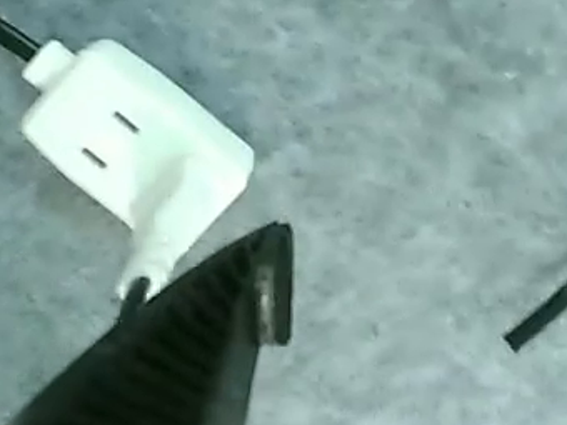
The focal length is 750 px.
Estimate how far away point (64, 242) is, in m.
0.199
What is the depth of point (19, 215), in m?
0.196
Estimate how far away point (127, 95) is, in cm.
17.1
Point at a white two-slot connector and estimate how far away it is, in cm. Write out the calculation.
Pixel: (135, 147)
Edges: (38, 100), (201, 235)
Apparent size = √((201 − 38)² + (235 − 100)²) = 212 px
Physical size ≈ 4.8 cm
Distance from the camera = focal length × physical size / apparent size = 750 × 4.8 / 212 = 17.0 cm
